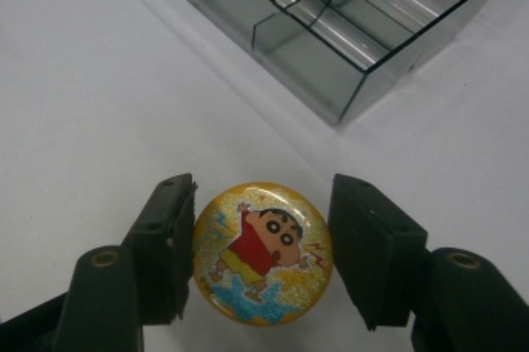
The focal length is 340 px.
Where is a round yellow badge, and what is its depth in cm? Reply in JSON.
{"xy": [262, 237], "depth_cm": 8.6}
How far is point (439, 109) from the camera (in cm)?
18.0
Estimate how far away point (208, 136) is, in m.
0.17
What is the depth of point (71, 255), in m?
0.14
